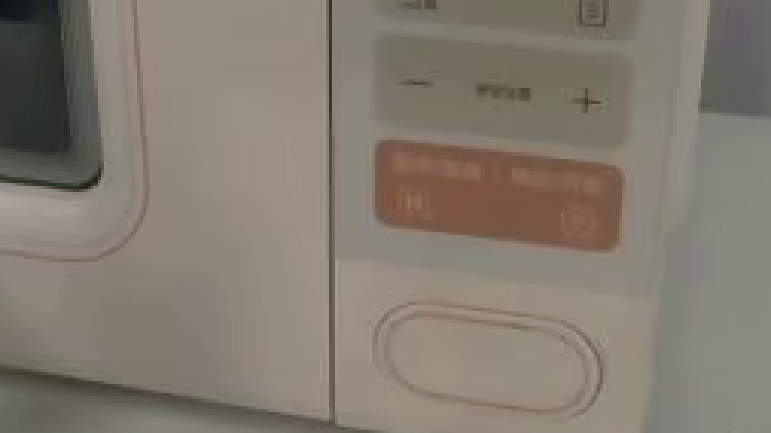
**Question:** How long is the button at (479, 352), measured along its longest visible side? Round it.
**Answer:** 6 cm

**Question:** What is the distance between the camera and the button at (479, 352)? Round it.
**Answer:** 30 cm

